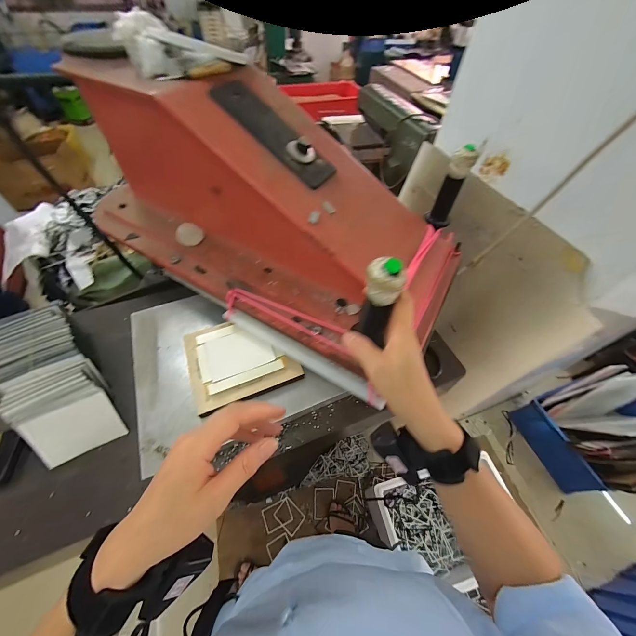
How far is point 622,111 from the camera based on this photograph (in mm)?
398

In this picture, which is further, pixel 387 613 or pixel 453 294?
pixel 453 294

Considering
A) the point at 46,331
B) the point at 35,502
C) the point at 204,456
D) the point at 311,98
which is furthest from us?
the point at 311,98

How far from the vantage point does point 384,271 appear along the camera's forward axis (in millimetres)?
265

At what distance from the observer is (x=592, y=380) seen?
1.182m

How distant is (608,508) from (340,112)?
2.536m

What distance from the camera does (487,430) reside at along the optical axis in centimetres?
141.9

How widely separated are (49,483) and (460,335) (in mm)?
880

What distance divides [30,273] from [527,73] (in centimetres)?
162.8

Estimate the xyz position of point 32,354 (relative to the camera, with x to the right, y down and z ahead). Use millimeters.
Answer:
(-449, 57, 431)

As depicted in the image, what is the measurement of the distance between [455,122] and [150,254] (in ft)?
2.519

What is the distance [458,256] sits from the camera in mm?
553

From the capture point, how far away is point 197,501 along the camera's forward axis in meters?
0.207

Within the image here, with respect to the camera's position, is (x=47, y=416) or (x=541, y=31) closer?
(x=47, y=416)

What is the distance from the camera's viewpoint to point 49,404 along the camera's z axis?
0.397 meters

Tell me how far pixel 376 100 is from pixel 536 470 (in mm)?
1896

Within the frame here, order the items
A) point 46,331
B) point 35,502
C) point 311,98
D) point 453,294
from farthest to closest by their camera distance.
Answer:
point 311,98, point 453,294, point 46,331, point 35,502

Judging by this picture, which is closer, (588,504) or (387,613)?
(387,613)

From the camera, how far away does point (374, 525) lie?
108.9 centimetres

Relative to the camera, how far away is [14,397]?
0.394m

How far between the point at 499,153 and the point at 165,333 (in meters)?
0.790

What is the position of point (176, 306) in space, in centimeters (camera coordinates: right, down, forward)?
(-29.5, -2.4, 57.3)

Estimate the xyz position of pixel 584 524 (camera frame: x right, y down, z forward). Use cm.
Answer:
(115.8, 89.8, 119.4)
